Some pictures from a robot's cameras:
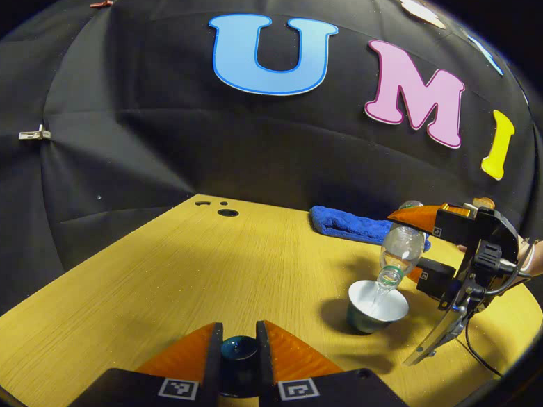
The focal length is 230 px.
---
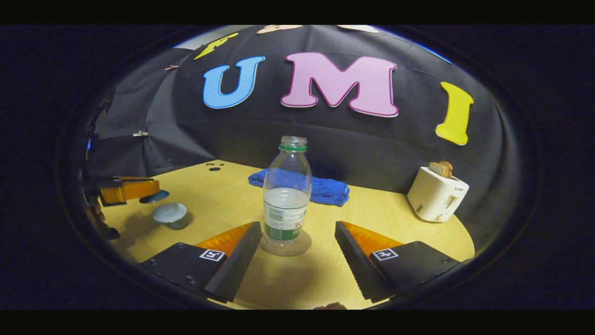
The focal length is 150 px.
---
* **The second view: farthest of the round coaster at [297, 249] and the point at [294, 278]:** the round coaster at [297, 249]
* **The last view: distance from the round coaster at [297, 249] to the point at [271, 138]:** 40.1 cm
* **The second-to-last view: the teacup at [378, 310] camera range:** 20.6 cm
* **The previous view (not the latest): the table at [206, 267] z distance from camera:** 29.8 cm
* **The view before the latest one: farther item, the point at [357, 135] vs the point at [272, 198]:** the point at [272, 198]
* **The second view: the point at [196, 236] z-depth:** 20.1 cm
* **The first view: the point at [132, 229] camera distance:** 62.0 cm
